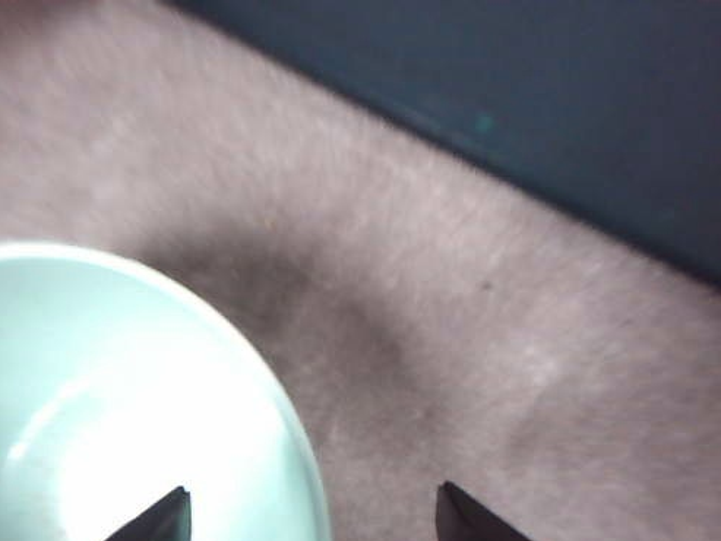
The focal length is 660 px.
TCP centering move for the mint-green bowl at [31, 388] (inches; positive means right and down) = -2.8, -0.1
sensor-to-mint-green bowl distance (inches) = 6.6
